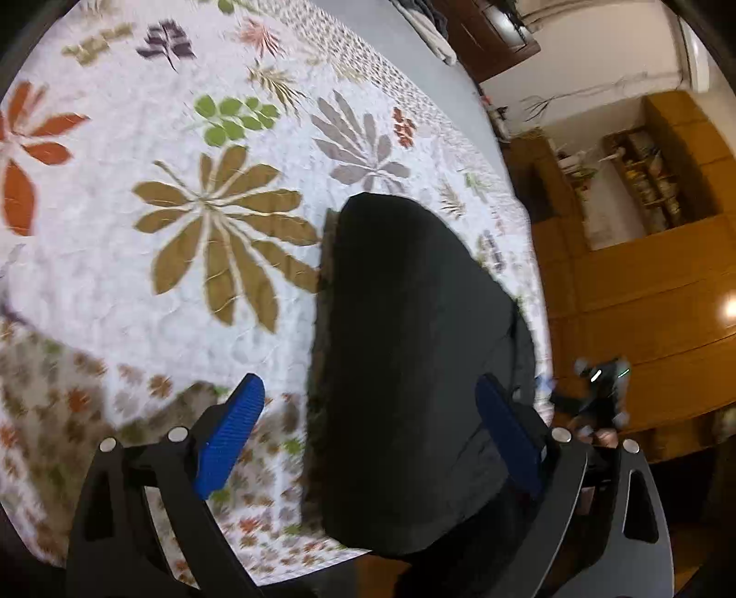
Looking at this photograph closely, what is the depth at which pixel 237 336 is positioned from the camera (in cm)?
15.1

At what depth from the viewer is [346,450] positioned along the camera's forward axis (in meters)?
0.152

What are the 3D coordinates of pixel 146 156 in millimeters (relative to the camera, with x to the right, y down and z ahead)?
(-141, -92, 118)

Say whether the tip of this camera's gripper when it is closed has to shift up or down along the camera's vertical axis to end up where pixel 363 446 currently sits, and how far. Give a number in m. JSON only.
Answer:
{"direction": "down", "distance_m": 0.047}

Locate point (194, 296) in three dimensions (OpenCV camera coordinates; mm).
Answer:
(-97, -3, 136)

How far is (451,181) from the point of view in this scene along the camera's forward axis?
18.17 inches

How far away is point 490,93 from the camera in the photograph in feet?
4.901

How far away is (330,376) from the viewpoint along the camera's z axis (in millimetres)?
181

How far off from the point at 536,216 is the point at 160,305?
2.194 metres

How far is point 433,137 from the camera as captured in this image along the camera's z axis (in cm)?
47.3

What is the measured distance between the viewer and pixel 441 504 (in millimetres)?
142

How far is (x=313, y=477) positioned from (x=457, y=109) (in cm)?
94.3

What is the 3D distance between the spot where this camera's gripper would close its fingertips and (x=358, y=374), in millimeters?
35

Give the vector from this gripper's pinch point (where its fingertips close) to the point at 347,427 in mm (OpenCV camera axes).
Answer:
(-13, 39, 26)

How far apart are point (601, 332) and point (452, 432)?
173.9 cm

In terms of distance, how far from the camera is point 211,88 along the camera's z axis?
16.2 cm

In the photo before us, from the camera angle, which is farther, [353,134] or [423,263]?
[353,134]

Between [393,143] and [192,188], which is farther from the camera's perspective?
[393,143]

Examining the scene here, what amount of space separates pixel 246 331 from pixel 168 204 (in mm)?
92

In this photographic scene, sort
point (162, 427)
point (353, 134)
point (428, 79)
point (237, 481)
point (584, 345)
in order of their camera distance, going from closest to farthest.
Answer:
point (162, 427)
point (237, 481)
point (353, 134)
point (428, 79)
point (584, 345)

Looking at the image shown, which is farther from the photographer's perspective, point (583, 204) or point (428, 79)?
point (583, 204)

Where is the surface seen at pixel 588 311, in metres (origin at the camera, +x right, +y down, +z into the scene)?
(1.336, 0.050, 1.362)

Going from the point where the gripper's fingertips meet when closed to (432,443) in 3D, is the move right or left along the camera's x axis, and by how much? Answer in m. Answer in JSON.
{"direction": "right", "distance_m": 0.037}

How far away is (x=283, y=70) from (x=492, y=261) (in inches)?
18.19

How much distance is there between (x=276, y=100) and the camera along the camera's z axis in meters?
0.221

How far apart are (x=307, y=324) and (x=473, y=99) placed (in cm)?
141.4

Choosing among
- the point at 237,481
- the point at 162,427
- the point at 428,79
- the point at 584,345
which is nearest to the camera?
the point at 162,427
